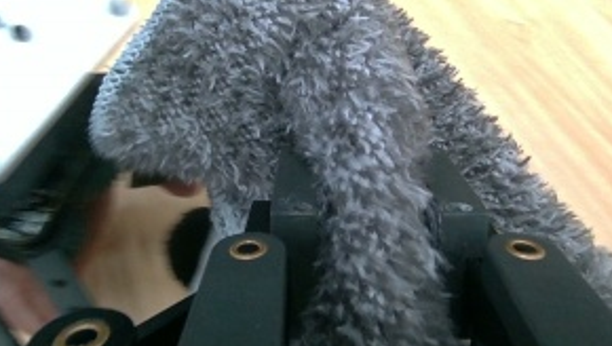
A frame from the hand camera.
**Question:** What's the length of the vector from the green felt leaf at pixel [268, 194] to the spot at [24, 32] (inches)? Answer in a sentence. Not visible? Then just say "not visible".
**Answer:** not visible

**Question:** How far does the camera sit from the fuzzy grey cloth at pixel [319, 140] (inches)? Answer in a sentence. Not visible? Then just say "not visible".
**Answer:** I'd say 3.3 inches.

